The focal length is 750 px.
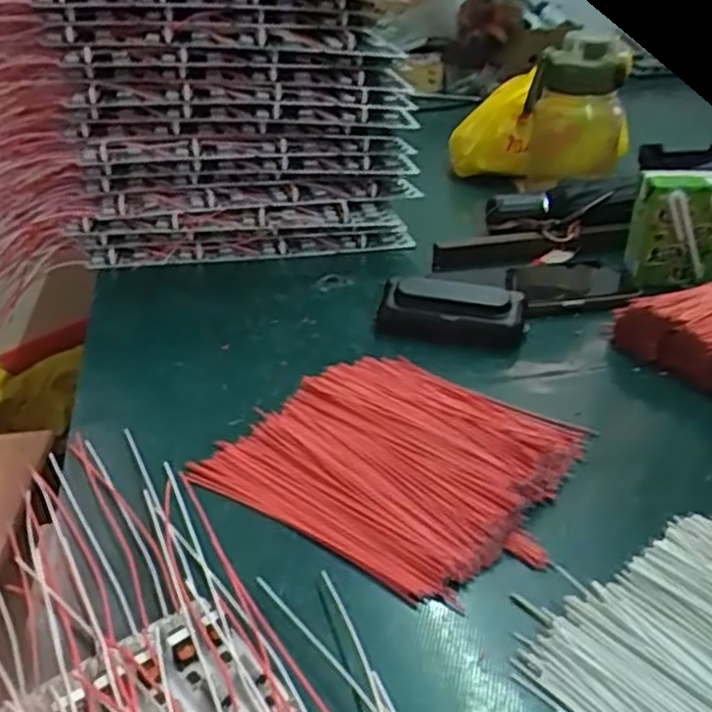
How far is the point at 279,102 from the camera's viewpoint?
0.64 metres

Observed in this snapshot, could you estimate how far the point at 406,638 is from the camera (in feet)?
1.02

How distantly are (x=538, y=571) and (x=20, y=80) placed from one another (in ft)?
1.86

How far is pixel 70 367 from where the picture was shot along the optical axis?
1.39 metres

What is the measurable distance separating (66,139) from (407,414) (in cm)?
40.7

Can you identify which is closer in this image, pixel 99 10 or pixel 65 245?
pixel 99 10

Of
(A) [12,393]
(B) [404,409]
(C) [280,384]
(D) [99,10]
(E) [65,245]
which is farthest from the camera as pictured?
(A) [12,393]

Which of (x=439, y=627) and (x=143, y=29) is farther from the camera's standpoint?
(x=143, y=29)

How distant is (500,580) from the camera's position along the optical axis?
0.35 meters

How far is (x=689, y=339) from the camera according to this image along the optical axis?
19.22 inches

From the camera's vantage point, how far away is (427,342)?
1.762 ft

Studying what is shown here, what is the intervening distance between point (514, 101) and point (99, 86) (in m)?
0.43

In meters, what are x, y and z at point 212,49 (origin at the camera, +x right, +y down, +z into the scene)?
(-0.117, -0.251, 0.615)

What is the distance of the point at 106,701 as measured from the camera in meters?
0.27

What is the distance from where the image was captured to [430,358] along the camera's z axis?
0.53m

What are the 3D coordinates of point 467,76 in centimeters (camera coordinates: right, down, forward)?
(18.0, -45.0, 120.8)

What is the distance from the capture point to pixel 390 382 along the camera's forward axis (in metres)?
0.46

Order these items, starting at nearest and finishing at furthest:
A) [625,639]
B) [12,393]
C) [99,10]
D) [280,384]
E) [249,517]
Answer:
[625,639] → [249,517] → [280,384] → [99,10] → [12,393]

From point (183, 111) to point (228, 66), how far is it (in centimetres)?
5.5

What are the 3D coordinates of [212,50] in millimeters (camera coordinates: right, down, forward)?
(-117, -250, 615)

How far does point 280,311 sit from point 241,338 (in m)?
0.05

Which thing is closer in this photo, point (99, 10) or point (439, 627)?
point (439, 627)

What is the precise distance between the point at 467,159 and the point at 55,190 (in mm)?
440
